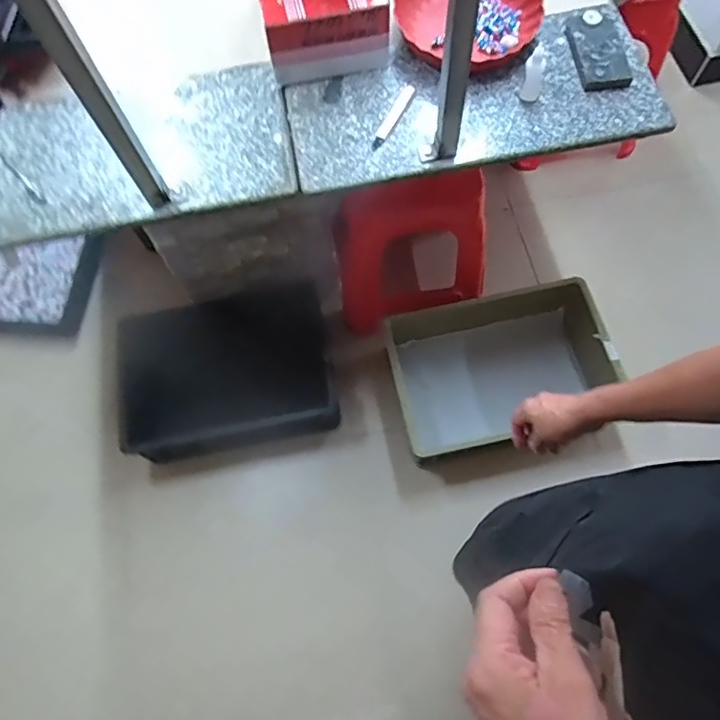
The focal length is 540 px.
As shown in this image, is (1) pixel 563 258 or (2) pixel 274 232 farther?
(1) pixel 563 258

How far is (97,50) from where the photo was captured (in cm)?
94.0

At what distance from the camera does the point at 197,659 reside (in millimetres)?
1208

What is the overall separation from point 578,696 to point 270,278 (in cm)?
120.8

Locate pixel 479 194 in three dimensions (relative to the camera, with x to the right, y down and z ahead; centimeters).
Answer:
(26.0, -36.3, 117.2)

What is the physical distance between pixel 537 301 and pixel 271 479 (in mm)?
814

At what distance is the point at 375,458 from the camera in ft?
4.53

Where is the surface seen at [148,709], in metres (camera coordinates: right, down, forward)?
(-0.457, 0.753, 1.164)

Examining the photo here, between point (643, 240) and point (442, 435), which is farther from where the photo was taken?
point (643, 240)

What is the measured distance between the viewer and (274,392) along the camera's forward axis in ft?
4.49

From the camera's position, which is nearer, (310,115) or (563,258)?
(310,115)

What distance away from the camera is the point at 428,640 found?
1308 mm

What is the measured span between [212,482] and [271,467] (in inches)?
5.98

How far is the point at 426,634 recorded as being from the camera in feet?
4.31

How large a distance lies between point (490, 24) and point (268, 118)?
1.352 ft

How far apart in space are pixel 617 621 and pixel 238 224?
1073 mm

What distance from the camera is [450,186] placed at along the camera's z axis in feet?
3.84

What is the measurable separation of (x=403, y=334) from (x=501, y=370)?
0.908ft

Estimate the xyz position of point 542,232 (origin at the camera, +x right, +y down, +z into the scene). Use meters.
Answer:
(0.542, -0.380, 1.605)

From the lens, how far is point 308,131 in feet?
2.84

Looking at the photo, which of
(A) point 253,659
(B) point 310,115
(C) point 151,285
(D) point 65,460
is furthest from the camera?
(D) point 65,460

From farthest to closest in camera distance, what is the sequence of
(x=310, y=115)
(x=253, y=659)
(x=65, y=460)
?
(x=65, y=460), (x=253, y=659), (x=310, y=115)

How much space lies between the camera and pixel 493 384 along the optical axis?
4.625 ft
